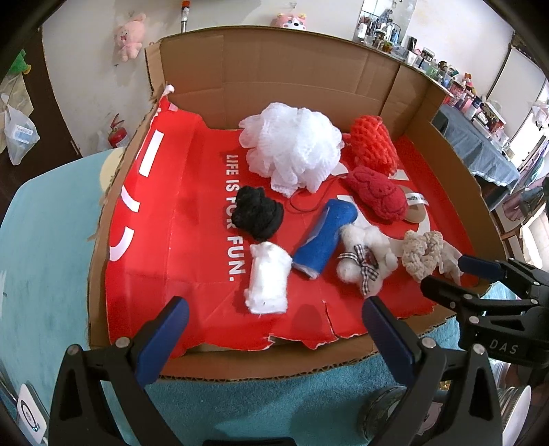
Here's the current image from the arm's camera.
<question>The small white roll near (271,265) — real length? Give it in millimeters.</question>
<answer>~48 mm</answer>
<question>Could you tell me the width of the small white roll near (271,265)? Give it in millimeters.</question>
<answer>~25 mm</answer>
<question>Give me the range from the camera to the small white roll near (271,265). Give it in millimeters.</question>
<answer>~141 mm</answer>
